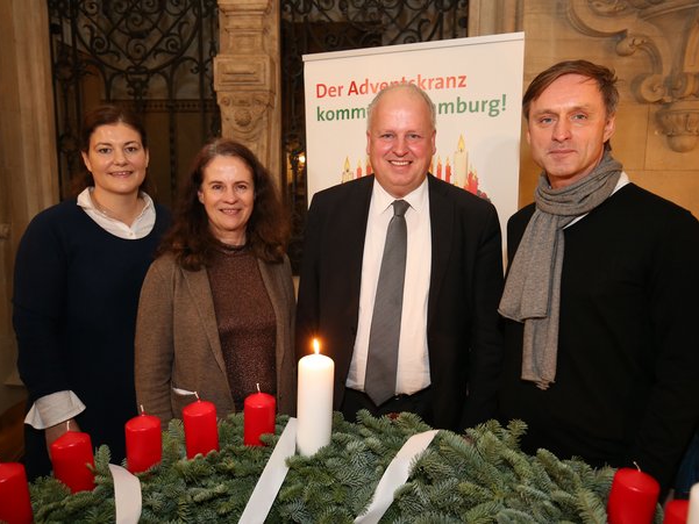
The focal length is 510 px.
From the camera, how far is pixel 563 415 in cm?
141

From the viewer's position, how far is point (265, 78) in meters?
3.27

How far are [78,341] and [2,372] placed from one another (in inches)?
102

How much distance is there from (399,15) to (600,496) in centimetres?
340

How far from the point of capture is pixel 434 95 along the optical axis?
2496mm

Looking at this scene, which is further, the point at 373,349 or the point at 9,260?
the point at 9,260

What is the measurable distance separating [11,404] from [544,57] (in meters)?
4.44

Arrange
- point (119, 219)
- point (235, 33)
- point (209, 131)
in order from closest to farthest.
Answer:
point (119, 219) < point (235, 33) < point (209, 131)

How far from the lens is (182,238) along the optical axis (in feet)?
5.49

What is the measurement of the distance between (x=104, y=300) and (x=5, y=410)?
287cm

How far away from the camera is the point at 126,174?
180 cm

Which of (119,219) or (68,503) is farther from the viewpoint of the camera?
(119,219)

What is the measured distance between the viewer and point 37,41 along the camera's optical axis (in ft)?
11.8

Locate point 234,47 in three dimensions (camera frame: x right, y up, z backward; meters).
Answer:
(-0.75, 1.40, -3.29)

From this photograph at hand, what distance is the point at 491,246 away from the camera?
1688 mm

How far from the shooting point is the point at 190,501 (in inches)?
31.5

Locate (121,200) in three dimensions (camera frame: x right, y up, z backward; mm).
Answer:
(-827, 224, -1837)

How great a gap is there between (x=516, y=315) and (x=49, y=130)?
368cm

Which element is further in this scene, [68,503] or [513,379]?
[513,379]

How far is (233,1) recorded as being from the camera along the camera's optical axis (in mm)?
3260

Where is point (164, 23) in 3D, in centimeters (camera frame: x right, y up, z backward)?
(-176, 227, -482)

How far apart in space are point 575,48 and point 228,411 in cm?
286

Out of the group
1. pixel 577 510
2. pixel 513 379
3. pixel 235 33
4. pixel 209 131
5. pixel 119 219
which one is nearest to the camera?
pixel 577 510
